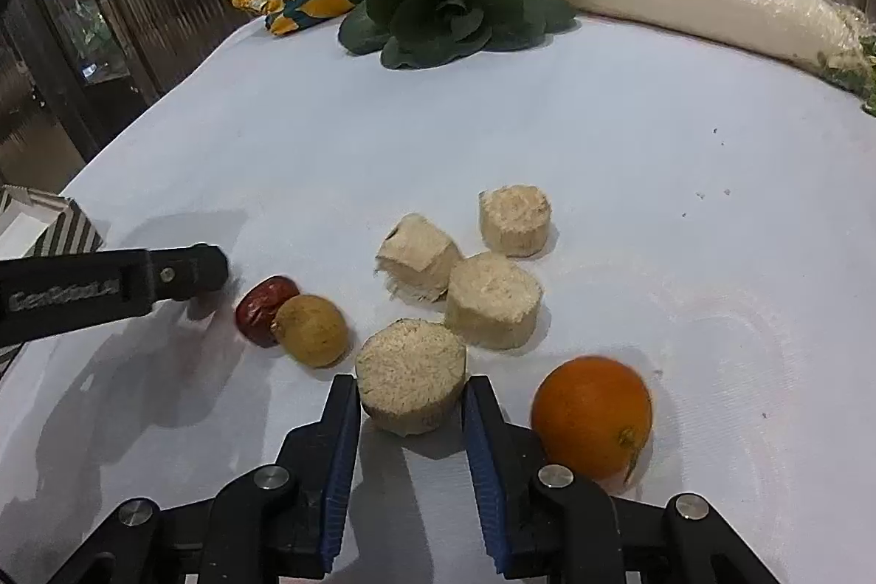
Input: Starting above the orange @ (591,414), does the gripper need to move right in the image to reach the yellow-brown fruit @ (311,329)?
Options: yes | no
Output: no
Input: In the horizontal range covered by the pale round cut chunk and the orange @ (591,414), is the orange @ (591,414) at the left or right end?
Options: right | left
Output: right
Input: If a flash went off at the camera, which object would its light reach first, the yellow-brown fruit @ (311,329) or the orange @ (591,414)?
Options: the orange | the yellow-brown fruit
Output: the orange
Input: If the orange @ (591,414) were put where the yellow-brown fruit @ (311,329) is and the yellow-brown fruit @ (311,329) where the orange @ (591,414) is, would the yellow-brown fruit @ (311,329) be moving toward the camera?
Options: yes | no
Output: yes
